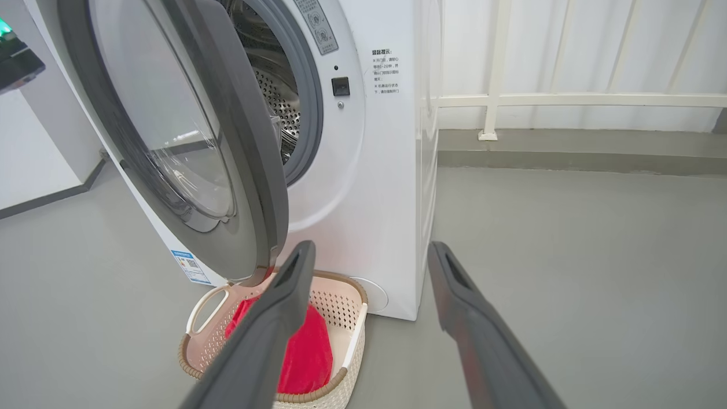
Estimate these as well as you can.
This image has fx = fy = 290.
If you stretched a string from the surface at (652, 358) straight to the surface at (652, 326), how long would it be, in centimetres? 8.5 centimetres
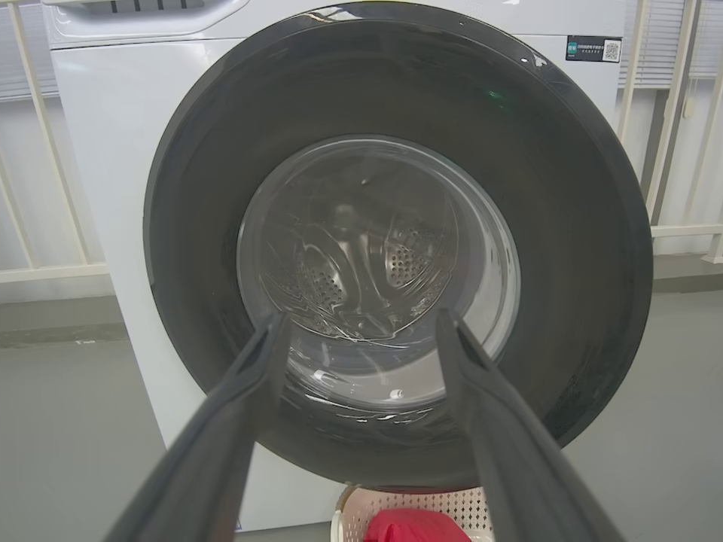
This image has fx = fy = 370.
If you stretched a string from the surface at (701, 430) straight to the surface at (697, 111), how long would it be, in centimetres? 115.6 centimetres
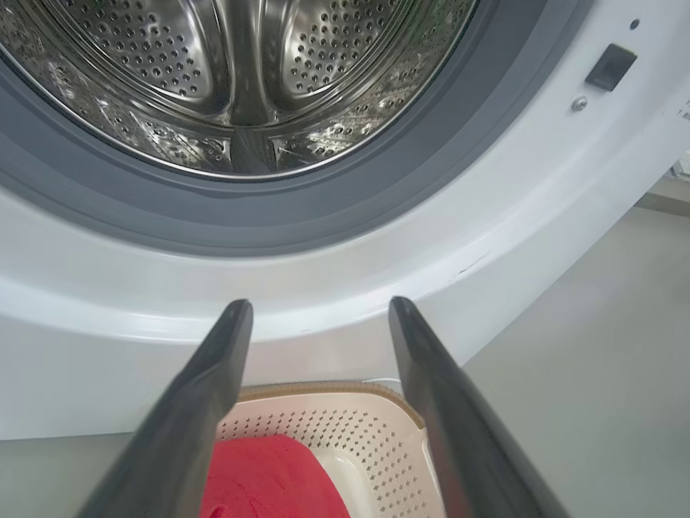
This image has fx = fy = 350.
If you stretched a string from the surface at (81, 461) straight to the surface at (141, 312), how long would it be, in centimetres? 26.6 centimetres
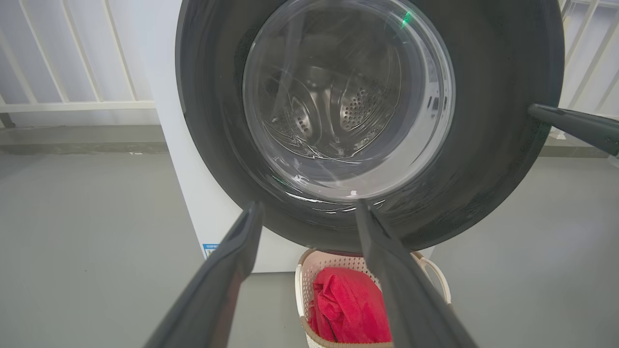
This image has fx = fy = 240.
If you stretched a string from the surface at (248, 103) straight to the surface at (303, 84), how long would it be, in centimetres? 10.8 centimetres
